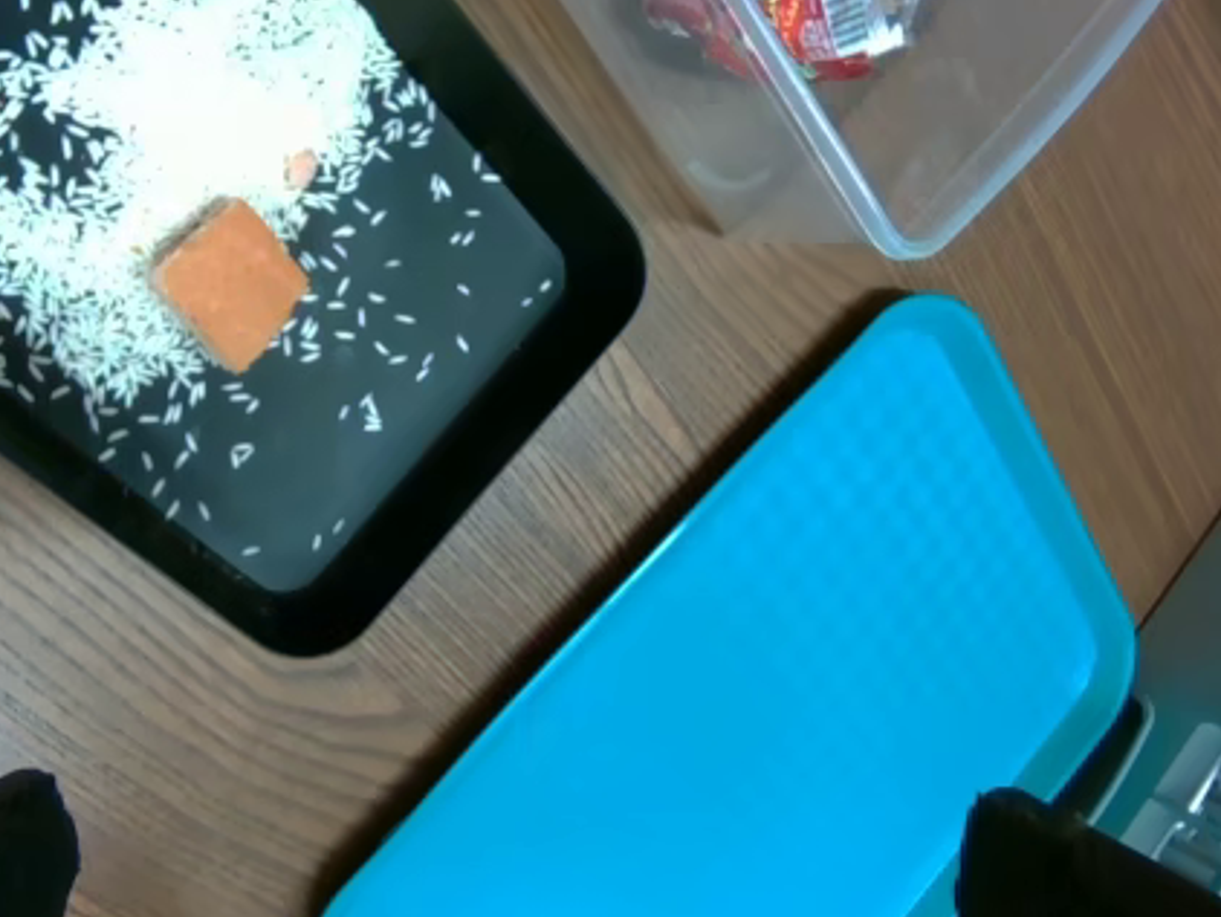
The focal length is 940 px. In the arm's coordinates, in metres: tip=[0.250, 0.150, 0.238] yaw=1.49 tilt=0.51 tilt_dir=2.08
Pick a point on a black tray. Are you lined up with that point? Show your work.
Black tray: at (293, 533)
Spot straight below the gripper: (207, 467)
Offset right in the picture ≈ 0.028 m
Offset up in the picture ≈ -0.025 m
Picture right, in the arm's axes = (cos(yaw), sin(yaw)) = (cos(1.49), sin(1.49)) = (0.081, 0.997)
Picture up, in the arm's axes = (-sin(yaw), cos(yaw)) = (-0.997, 0.081)
Move = offset right × picture right + offset up × picture up = 0.028 × (0.081, 0.997) + (-0.025) × (-0.997, 0.081) = (0.027, 0.026) m
Goal = tip + move = (0.250, 0.150) + (0.027, 0.026) = (0.277, 0.176) m
Length of the move = √(0.027² + 0.026²) = 0.037 m
Lined up (within 0.02 m)? 0.037 ≥ 0.02, so no
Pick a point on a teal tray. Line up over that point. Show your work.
Teal tray: at (852, 660)
Spot straight below the gripper: (207, 467)
Offset right in the picture ≈ 0.292 m
Offset up in the picture ≈ -0.111 m
Picture right, in the arm's axes = (cos(yaw), sin(yaw)) = (cos(1.49), sin(1.49)) = (0.081, 0.997)
Picture up, in the arm's axes = (-sin(yaw), cos(yaw)) = (-0.997, 0.081)
Move = offset right × picture right + offset up × picture up = 0.292 × (0.081, 0.997) + (-0.111) × (-0.997, 0.081) = (0.134, 0.282) m
Goal = tip + move = (0.250, 0.150) + (0.134, 0.282) = (0.384, 0.432) m
Length of the move = √(0.134² + 0.282²) = 0.312 m
Lined up before the move (within 0.02 m)? 0.312 ≥ 0.02, so no
